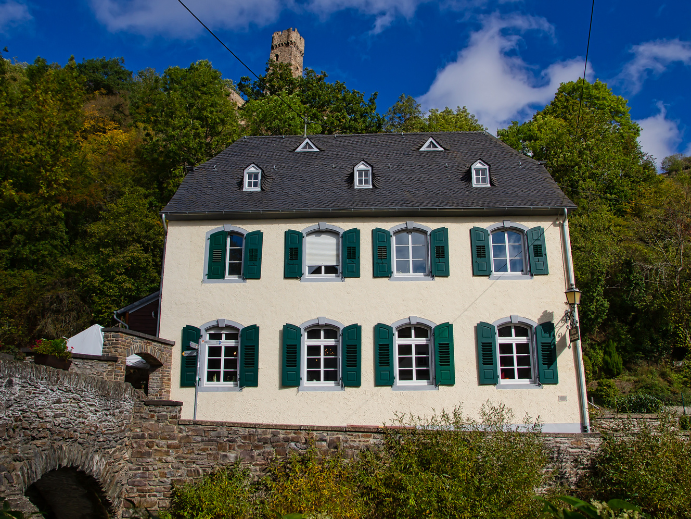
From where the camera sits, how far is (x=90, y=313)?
1796 cm

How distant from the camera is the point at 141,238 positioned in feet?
61.6

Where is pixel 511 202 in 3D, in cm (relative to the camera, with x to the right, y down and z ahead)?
(402, -138, 1272)

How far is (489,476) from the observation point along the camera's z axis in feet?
29.4

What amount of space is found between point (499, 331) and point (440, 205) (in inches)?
128

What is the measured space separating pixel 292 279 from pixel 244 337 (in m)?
1.73

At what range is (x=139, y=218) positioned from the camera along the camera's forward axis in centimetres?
1904

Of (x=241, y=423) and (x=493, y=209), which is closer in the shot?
(x=241, y=423)

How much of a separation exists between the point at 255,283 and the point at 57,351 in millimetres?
4506

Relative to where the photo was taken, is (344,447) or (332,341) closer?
(344,447)

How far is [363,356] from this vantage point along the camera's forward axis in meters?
11.9

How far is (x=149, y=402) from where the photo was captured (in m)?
10.3

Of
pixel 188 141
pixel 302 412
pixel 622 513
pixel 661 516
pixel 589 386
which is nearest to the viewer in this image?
pixel 622 513

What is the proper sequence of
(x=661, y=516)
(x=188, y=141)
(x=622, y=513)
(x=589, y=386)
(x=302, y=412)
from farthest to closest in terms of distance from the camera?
(x=188, y=141), (x=589, y=386), (x=302, y=412), (x=661, y=516), (x=622, y=513)

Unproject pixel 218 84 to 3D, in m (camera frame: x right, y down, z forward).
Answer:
(-6.40, -8.82, 26.29)

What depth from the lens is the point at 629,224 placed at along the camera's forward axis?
2180 centimetres

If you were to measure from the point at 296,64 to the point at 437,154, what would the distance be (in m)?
33.5

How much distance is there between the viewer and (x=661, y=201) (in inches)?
908

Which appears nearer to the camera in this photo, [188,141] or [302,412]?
[302,412]

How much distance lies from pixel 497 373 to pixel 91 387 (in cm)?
814

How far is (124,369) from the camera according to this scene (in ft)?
35.0

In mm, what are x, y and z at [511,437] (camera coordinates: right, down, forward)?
(3137, 3362, 9997)

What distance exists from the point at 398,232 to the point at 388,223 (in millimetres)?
314
